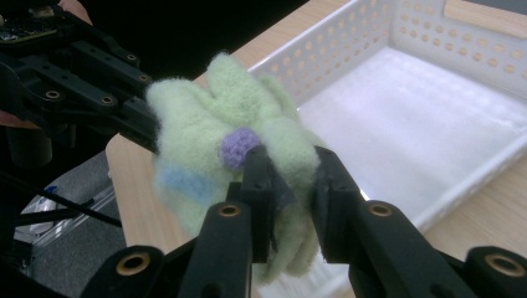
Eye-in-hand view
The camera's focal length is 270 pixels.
Would pulling the basket at x=403, y=77 to the left bring it closer to the centre of the photo?
Answer: yes
Splitting the image down the middle and listing items per half, on which half's list, right or left, does the basket at x=403, y=77 appear?
Answer: right
